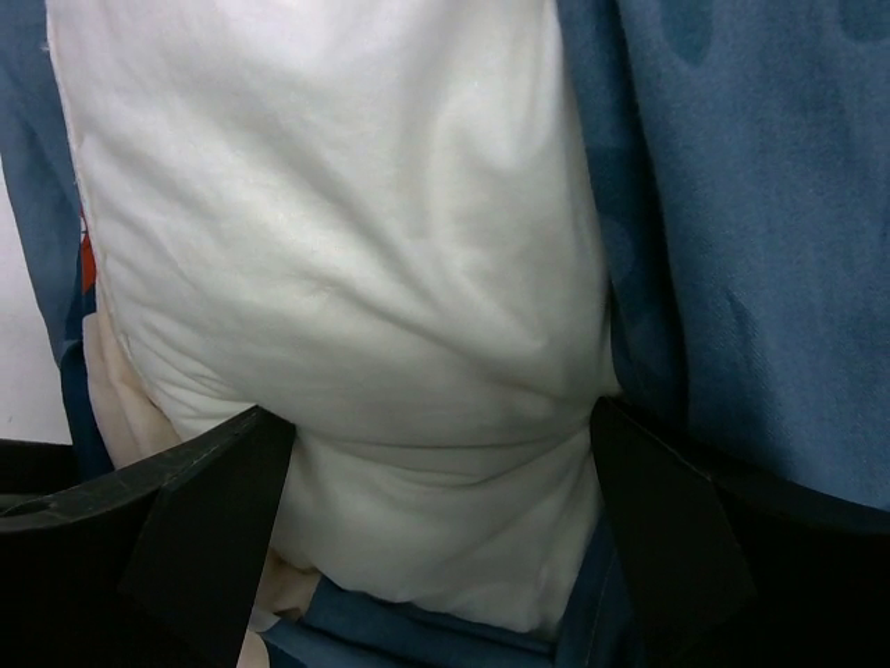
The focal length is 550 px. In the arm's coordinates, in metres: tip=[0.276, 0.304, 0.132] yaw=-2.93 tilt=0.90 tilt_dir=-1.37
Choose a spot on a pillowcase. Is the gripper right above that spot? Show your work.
Pillowcase: pixel (751, 209)
Where the gripper would land: (431, 401)
Error right in the picture ≈ 0.050 m
Error up in the picture ≈ 0.036 m
Picture right, in the arm's axes = (cos(yaw), sin(yaw)) = (cos(-2.93), sin(-2.93)) = (-0.978, -0.210)
Picture up, in the arm's axes = (-sin(yaw), cos(yaw)) = (0.210, -0.978)
Move = error right × picture right + error up × picture up = 0.050 × (-0.978, -0.210) + 0.036 × (0.210, -0.978) = (-0.041, -0.046) m
Target = tip + move = (0.276, 0.304) + (-0.041, -0.046) = (0.235, 0.258) m
Length of the move = √((-0.041)² + (-0.046)²) = 0.062 m
Lined up (within 0.02 m)? 0.062 ≥ 0.02, so no
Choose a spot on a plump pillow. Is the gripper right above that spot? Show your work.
Plump pillow: pixel (349, 251)
Where the gripper would land: (431, 401)
Error right in the picture ≈ -0.015 m
Error up in the picture ≈ 0.033 m
Picture right, in the arm's axes = (cos(yaw), sin(yaw)) = (cos(-2.93), sin(-2.93)) = (-0.978, -0.210)
Picture up, in the arm's axes = (-sin(yaw), cos(yaw)) = (0.210, -0.978)
Move = error right × picture right + error up × picture up = -0.015 × (-0.978, -0.210) + 0.033 × (0.210, -0.978) = (0.022, -0.029) m
Target = tip + move = (0.276, 0.304) + (0.022, -0.029) = (0.298, 0.275) m
Length of the move = √(0.022² + (-0.029)²) = 0.036 m
Lined up (within 0.02 m)? 0.036 ≥ 0.02, so no
